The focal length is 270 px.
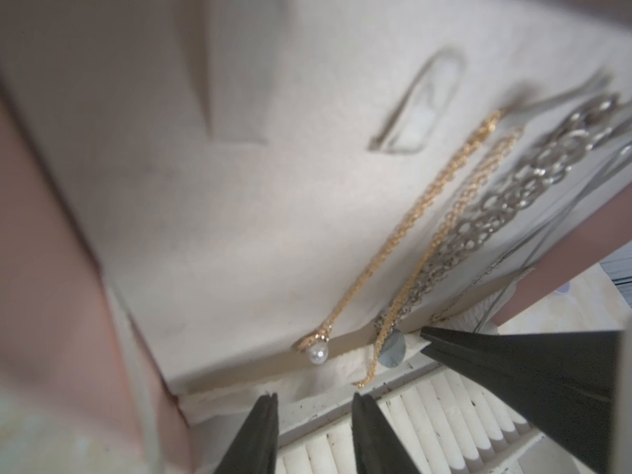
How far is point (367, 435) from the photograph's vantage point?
0.071 meters

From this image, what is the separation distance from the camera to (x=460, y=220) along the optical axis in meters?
0.078

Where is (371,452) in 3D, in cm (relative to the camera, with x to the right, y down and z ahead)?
(1.4, 5.2, 6.6)

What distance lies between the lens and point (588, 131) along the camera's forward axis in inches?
2.59

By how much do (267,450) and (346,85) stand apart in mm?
83

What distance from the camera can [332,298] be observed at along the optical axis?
80mm

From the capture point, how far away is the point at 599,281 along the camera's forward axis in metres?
0.447

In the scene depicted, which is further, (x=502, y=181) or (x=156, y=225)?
(x=502, y=181)

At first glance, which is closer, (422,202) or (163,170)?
(163,170)

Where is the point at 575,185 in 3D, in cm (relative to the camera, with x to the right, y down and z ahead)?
(9.4, -1.7, 10.1)

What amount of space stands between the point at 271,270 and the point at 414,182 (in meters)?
0.036

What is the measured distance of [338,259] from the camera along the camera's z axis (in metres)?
0.067

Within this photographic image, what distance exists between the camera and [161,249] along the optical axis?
47mm

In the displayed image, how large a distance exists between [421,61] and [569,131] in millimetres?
48

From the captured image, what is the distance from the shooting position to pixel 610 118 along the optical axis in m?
0.065

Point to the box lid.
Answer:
[247,205]

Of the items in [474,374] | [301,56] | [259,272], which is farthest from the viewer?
[474,374]
